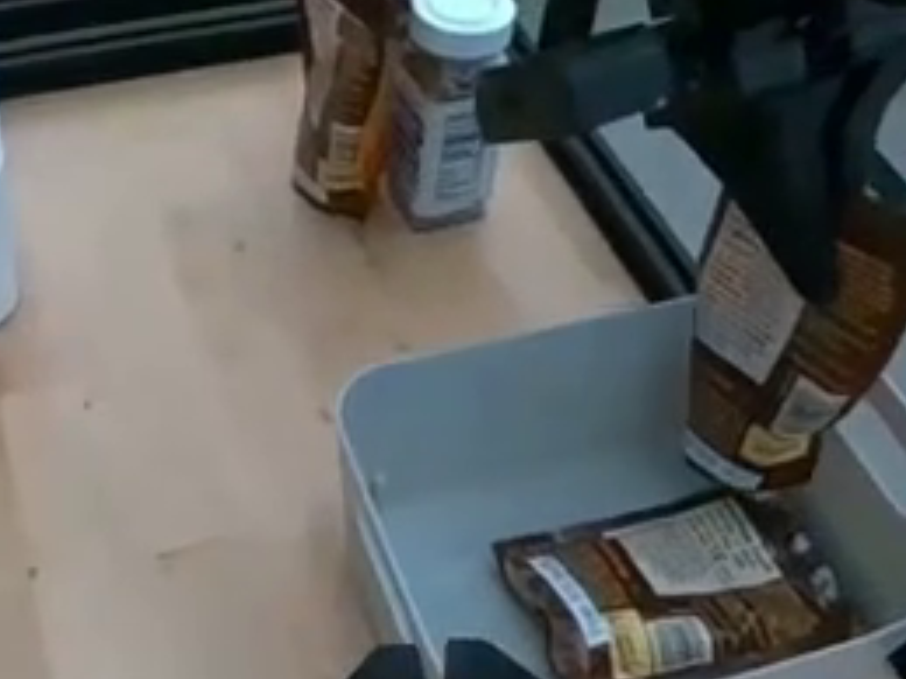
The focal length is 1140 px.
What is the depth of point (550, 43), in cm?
67.9
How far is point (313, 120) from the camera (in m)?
0.531
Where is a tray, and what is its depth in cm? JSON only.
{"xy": [505, 435], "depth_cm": 43.9}
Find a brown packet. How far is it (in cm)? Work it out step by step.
Pixel: (785, 362)
Edges: (699, 288), (875, 376)
Size in pixels = √((875 − 699)² + (376 − 288)²) = 197 px
Real size ≈ 6.6 cm
Distance = focal length × real size / size in pixels = 1140 × 6.6 / 197 = 38.2 cm
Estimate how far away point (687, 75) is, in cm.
32.2
